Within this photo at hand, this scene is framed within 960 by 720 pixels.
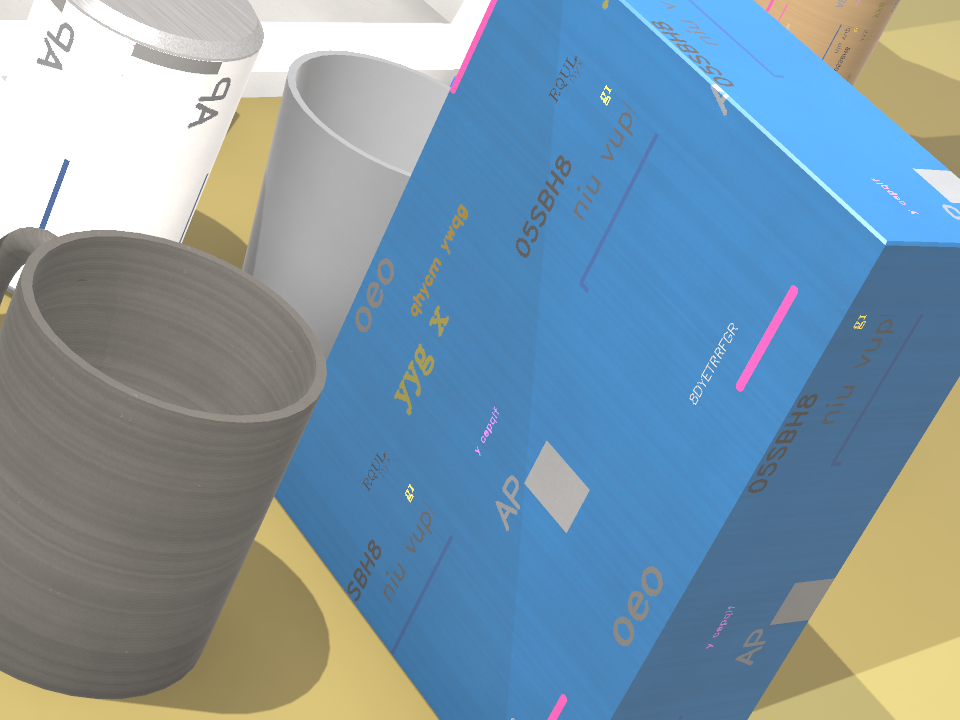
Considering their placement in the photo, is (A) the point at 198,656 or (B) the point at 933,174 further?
(A) the point at 198,656

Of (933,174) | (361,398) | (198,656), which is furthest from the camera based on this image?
(361,398)

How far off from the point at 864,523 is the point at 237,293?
186 millimetres

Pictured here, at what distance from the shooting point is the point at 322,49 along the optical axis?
40.42 inches

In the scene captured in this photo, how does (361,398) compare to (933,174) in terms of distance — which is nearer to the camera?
(933,174)

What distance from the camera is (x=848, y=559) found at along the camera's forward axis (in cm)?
87.0

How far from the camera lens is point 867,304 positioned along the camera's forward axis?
0.57 metres

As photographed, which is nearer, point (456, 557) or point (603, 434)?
point (603, 434)

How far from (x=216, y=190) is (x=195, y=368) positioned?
0.799ft

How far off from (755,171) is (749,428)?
65 millimetres

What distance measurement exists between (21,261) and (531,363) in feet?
0.48

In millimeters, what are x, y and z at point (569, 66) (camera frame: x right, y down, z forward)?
(25, -81, 643)

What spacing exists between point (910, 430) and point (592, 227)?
101 millimetres

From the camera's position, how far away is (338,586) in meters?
0.72

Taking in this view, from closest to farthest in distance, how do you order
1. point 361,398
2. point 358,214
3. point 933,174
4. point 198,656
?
point 933,174
point 198,656
point 361,398
point 358,214

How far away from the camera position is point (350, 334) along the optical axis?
2.358 feet

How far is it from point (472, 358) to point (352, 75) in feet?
0.67

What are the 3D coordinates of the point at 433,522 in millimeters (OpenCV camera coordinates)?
(-14, 48, 690)

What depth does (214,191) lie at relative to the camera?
0.91 metres

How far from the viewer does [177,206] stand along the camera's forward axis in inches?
30.69

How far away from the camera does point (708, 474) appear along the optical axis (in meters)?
0.61

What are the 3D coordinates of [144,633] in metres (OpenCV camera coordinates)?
(-0.090, 0.073, 0.628)

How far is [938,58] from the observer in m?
1.43
